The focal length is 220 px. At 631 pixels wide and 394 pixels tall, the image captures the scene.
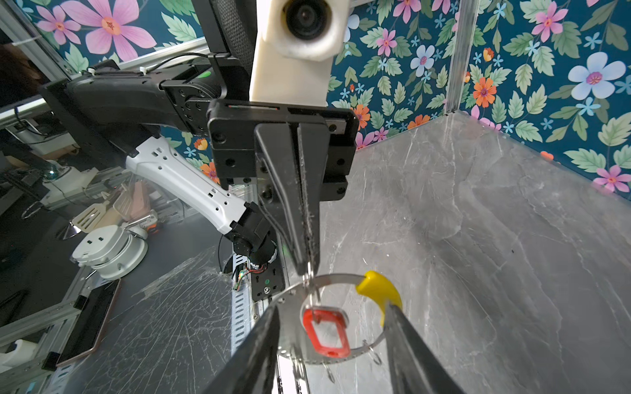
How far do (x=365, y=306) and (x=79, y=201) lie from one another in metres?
1.21

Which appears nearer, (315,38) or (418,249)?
(315,38)

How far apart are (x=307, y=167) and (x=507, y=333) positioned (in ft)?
1.43

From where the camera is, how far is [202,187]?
0.41 metres

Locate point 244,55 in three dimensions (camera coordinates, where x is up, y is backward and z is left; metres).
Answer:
(0.102, -0.179, 0.070)

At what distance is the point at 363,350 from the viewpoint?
2.74 inches

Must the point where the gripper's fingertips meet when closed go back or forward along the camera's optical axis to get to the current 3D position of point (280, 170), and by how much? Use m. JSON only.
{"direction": "forward", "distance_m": 0.026}

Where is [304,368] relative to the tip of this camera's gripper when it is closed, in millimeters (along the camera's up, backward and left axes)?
(-233, -280, 43)

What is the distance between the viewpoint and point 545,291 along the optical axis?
0.38 m

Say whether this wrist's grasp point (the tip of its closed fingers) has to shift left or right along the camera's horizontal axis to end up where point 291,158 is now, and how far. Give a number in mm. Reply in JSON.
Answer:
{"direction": "left", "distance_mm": 21}

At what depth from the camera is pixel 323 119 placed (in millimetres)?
147

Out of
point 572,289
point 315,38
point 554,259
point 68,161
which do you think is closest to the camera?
point 315,38

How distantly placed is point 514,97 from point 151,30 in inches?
36.82

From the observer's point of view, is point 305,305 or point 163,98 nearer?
point 305,305

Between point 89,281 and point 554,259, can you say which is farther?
point 89,281

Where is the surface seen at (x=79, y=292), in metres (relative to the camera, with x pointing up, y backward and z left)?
(-0.249, -0.574, 0.652)

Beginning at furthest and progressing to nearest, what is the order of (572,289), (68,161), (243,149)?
(572,289) > (68,161) > (243,149)

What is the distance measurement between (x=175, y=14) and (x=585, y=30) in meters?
0.87

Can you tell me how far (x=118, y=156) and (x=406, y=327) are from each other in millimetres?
446

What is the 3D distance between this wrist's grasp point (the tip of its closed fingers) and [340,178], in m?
0.11

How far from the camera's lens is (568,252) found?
1.364 feet

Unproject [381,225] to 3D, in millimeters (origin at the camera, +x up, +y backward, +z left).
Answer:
(-81, -540, -124)

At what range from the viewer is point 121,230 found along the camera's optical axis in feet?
1.94

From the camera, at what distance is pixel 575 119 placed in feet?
1.70

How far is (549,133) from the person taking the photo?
1.895 feet

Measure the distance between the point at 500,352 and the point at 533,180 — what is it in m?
0.40

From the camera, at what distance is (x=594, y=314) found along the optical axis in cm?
34.8
